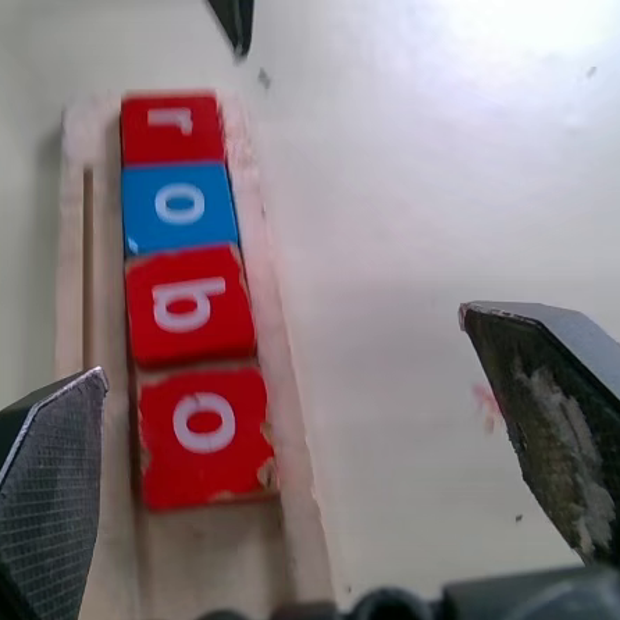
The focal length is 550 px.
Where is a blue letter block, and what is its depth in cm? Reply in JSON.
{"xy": [177, 207], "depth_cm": 15.7}
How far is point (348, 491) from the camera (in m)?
0.131
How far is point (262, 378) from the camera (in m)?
0.136
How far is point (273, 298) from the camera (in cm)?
15.0
